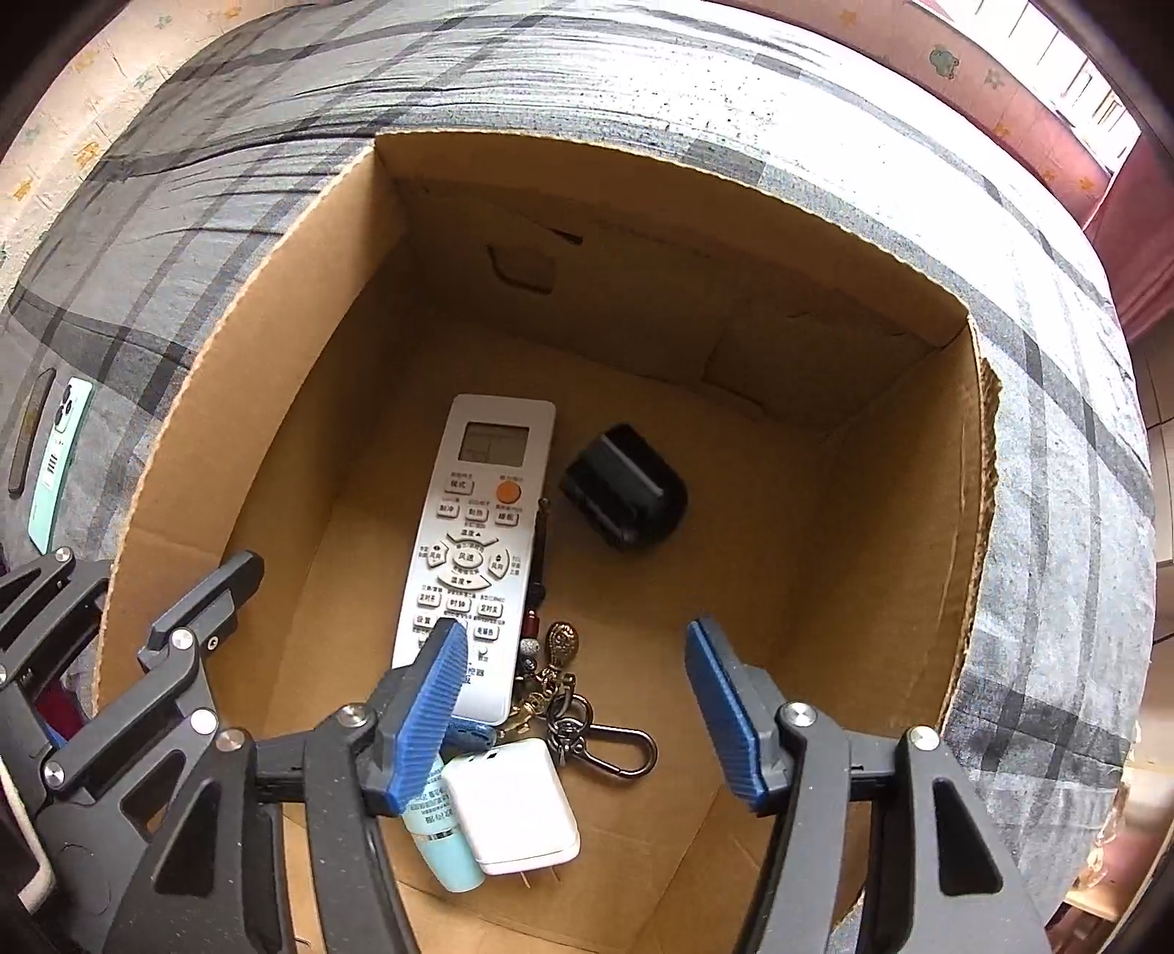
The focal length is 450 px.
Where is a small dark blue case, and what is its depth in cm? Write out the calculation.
Position in the image: (624, 487)
Opposite edges: (587, 446), (668, 536)
Span in pixels = sqrt((668 - 587)**2 + (536 - 446)**2) = 121 px
Actual span ~ 4.6 cm
Depth = focal length * actual span / span in pixels = 450 * 4.6 / 121 = 17.1 cm
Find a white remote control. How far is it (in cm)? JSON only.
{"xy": [478, 543], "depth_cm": 16.8}
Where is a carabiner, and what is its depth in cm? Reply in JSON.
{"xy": [587, 726], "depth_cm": 16.4}
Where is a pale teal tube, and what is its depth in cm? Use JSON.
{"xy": [444, 837], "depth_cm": 13.6}
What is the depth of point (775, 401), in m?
0.18
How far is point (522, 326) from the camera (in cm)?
19.7
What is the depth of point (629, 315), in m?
0.17
